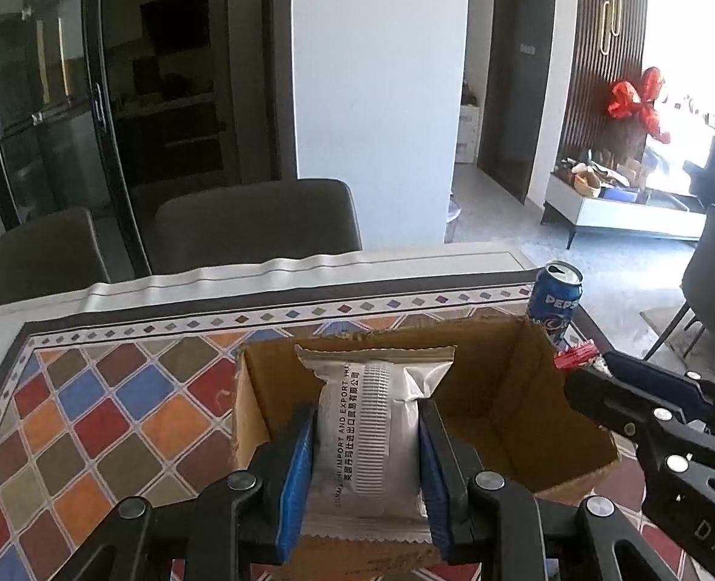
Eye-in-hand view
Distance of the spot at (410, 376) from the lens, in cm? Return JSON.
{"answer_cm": 10.7}
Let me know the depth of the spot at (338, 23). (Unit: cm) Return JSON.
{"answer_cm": 96.6}
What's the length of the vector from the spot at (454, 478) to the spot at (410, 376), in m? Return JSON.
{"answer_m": 0.037}
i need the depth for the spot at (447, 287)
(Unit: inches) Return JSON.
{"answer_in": 22.0}
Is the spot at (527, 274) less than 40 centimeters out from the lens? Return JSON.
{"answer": false}
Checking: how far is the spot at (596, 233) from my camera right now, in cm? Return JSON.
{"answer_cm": 206.2}
